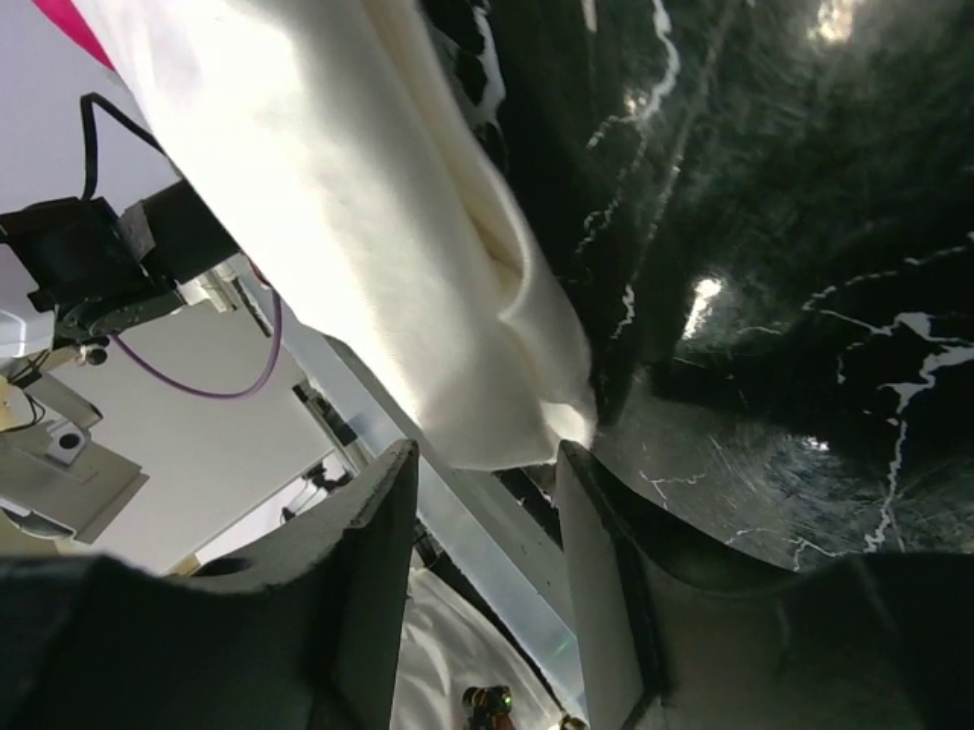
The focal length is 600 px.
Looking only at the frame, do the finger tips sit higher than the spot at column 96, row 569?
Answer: Yes.
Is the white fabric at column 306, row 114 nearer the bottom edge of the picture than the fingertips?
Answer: No.
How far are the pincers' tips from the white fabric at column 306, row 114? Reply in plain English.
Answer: Right now, the white fabric at column 306, row 114 is 0.085 m from the gripper tips.
